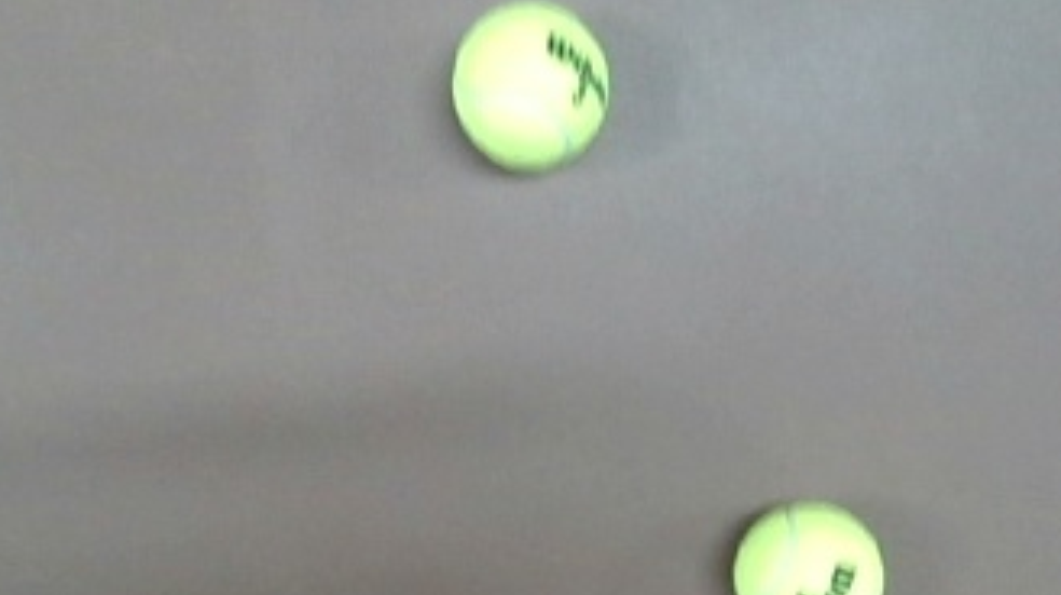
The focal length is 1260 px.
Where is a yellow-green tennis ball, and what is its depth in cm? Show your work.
Position in the image: (528, 66)
Endpoints: (530, 1), (530, 169)
Size in pixels = 169 - 1 = 168 px
Physical size: about 6.9 cm
Depth = focal length * physical size / size in pixels = 1260 * 6.9 / 168 = 51.8 cm
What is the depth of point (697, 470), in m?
0.609
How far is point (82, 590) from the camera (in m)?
0.627
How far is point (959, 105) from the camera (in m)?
0.572
